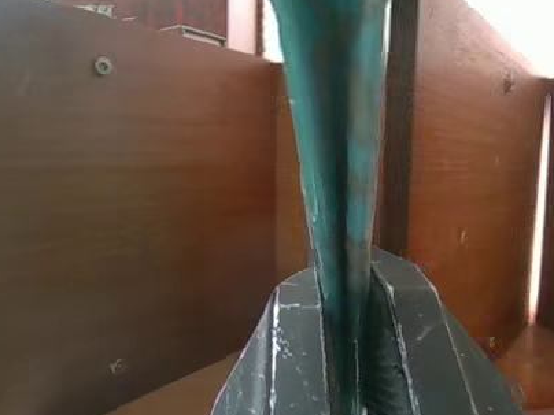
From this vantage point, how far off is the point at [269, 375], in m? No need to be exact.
0.07
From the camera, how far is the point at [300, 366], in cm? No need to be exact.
7
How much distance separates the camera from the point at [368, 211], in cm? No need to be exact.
7
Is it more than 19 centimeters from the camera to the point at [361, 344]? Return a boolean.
False
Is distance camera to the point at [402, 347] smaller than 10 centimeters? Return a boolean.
True
